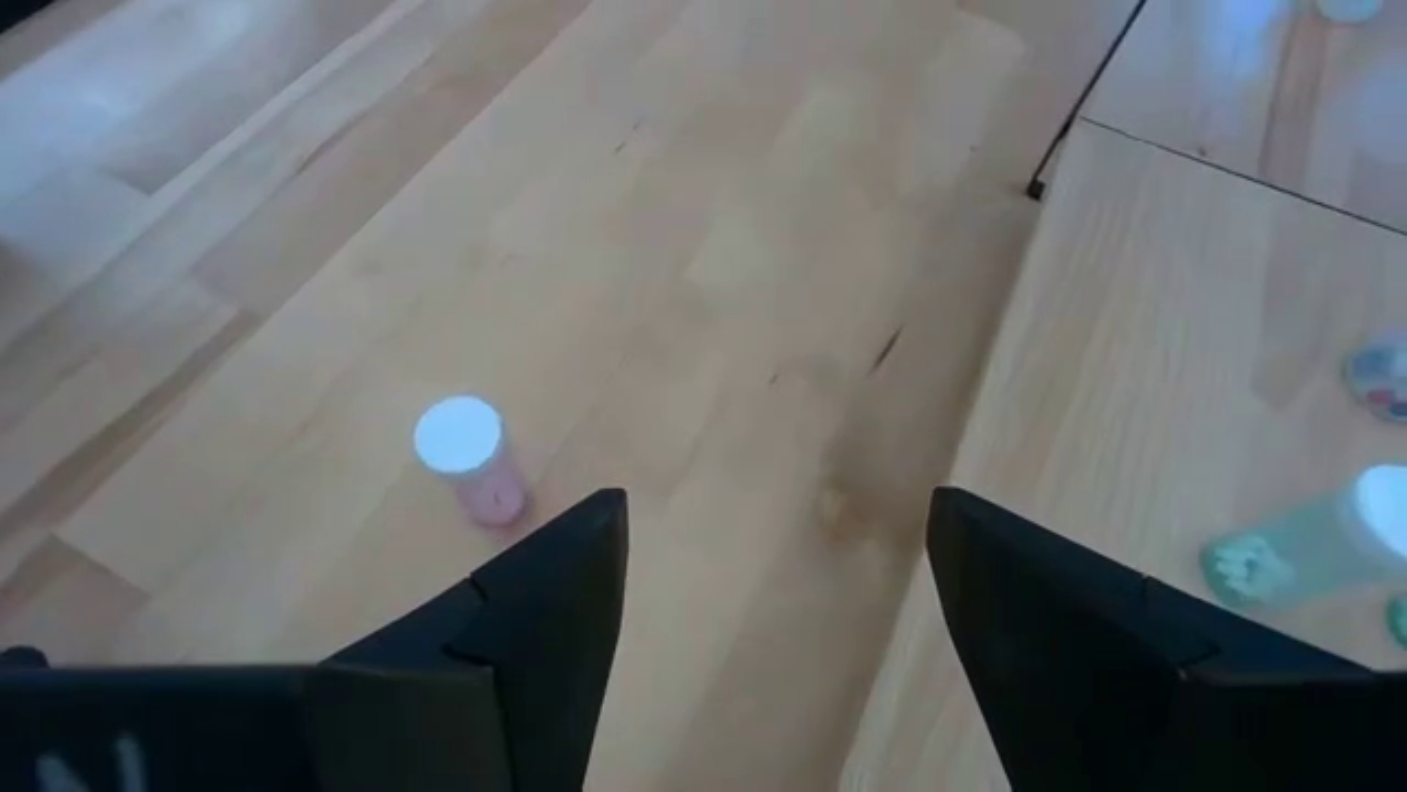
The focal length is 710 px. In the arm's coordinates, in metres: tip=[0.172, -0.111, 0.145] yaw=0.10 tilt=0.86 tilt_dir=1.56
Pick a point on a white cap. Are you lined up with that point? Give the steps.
White cap: at (462, 425)
Spot straight below the gripper: (683, 679)
Gap right in the picture ≈ -0.076 m
Gap up in the picture ≈ 0.066 m
Picture right, in the arm's axes = (cos(yaw), sin(yaw)) = (cos(0.10), sin(0.10)) = (0.995, 0.100)
Picture up, in the arm's axes = (-sin(yaw), cos(yaw)) = (-0.100, 0.995)
Move = gap right × picture right + gap up × picture up = -0.076 × (0.995, 0.100) + 0.066 × (-0.100, 0.995) = (-0.082, 0.058) m
Goal = tip + move = (0.172, -0.111) + (-0.082, 0.058) = (0.090, -0.053) m
Distance to move = √((-0.082)² + 0.058²) = 0.100 m
Lined up (within 0.02 m)? 0.100 ≥ 0.02, so no
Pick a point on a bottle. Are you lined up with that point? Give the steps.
Bottle: at (1326, 548)
Spot straight below the gripper: (683, 679)
Gap right in the picture ≈ 0.163 m
Gap up in the picture ≈ 0.022 m
Picture right, in the arm's axes = (cos(yaw), sin(yaw)) = (cos(0.10), sin(0.10)) = (0.995, 0.100)
Picture up, in the arm's axes = (-sin(yaw), cos(yaw)) = (-0.100, 0.995)
Move = gap right × picture right + gap up × picture up = 0.163 × (0.995, 0.100) + 0.022 × (-0.100, 0.995) = (0.160, 0.038) m
Goal = tip + move = (0.172, -0.111) + (0.160, 0.038) = (0.332, -0.073) m
Distance to move = √(0.160² + 0.038²) = 0.164 m
Lined up (within 0.02 m)? 0.164 ≥ 0.02, so no
